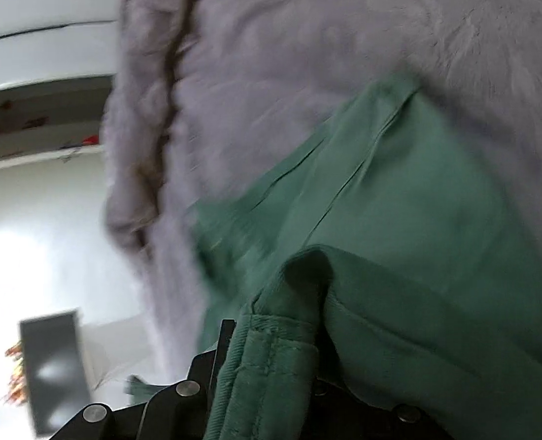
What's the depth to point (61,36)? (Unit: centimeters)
Estimated at 115.6cm.
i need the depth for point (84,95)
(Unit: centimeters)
It's roughly 296.4cm from the lens.
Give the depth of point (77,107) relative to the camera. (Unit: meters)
It's roughly 2.837m from the lens.
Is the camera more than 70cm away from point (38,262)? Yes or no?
yes
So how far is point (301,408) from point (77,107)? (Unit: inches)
roughly 150.5in
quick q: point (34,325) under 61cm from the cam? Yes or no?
no
